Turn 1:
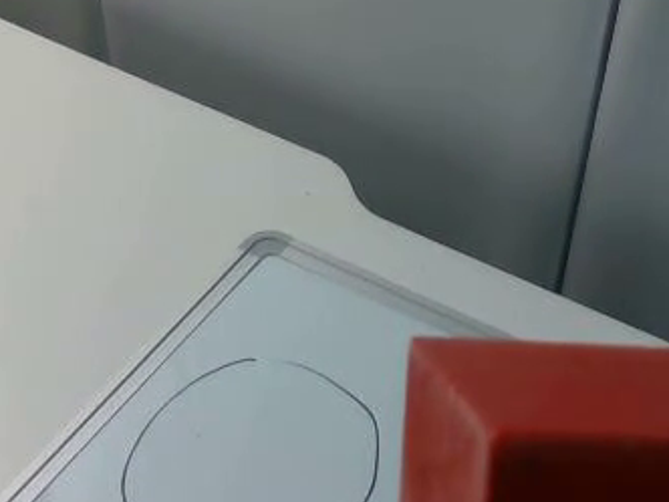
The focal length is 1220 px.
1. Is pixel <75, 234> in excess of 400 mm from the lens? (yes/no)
yes
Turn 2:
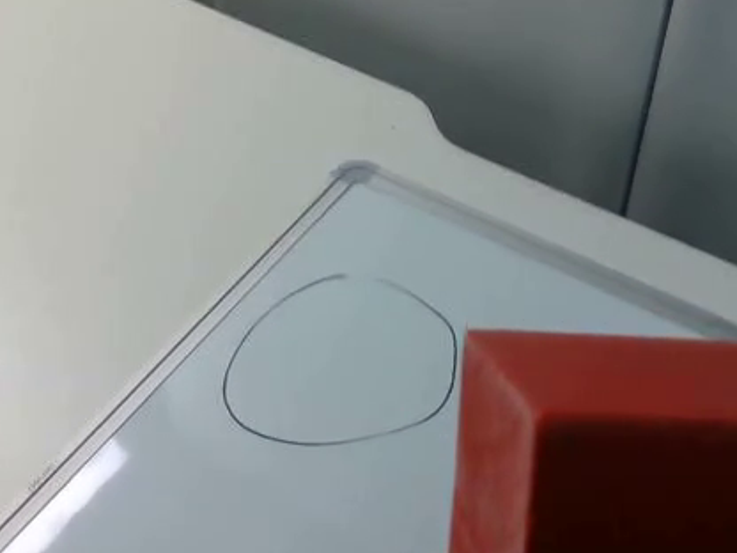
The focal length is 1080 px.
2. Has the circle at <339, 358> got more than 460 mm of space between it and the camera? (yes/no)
yes
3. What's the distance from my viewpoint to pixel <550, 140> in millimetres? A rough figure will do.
803
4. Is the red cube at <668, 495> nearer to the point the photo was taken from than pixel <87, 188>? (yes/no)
yes
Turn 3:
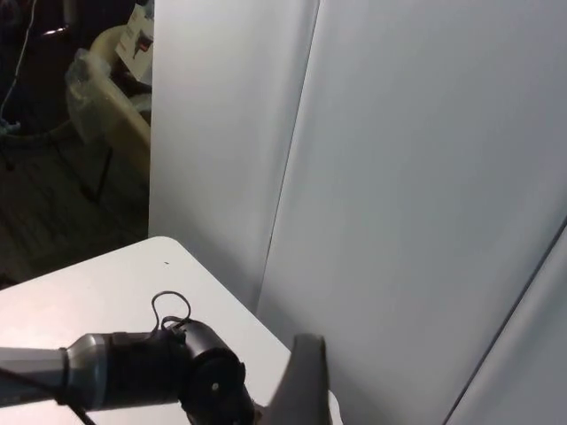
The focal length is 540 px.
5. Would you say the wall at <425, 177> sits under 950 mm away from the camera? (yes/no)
yes
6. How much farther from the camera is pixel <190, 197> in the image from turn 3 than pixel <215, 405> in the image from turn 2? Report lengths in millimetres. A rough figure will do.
510
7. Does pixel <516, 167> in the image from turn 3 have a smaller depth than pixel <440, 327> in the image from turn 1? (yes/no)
yes
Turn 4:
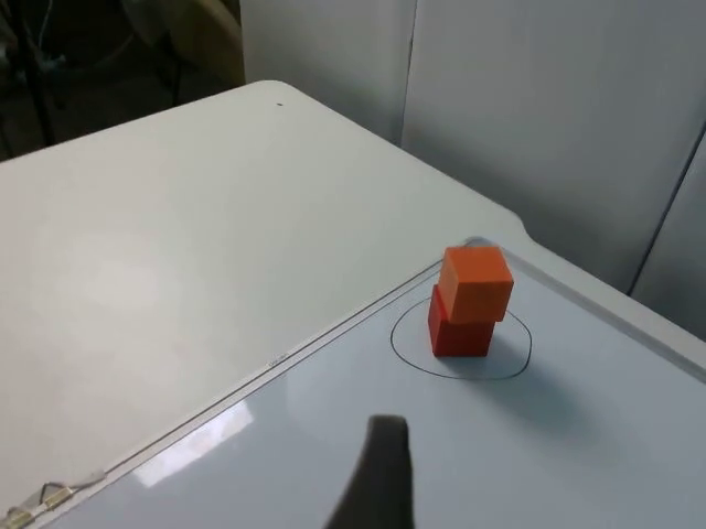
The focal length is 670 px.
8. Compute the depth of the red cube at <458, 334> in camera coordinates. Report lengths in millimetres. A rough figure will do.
611
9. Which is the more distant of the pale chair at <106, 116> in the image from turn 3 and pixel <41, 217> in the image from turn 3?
pixel <41, 217> in the image from turn 3
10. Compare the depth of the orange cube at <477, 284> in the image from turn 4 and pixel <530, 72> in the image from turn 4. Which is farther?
pixel <530, 72> in the image from turn 4
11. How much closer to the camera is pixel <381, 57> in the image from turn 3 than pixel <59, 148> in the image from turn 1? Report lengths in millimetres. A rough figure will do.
179
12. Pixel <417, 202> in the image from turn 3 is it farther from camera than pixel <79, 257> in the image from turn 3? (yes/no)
no
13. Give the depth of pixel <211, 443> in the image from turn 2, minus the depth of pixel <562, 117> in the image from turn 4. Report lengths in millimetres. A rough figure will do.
-188
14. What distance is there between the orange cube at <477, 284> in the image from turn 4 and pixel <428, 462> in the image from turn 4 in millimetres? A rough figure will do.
152
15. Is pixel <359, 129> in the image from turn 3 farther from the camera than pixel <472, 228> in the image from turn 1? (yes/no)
no
